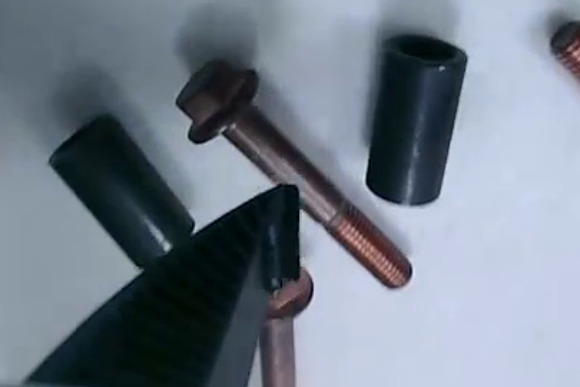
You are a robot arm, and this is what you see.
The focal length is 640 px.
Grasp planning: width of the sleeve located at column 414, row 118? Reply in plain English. The sleeve located at column 414, row 118: about 1.6 cm.
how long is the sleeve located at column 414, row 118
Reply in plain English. Estimated 3.6 cm.
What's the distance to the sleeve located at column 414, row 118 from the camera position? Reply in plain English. Roughly 12.9 cm from the viewpoint.
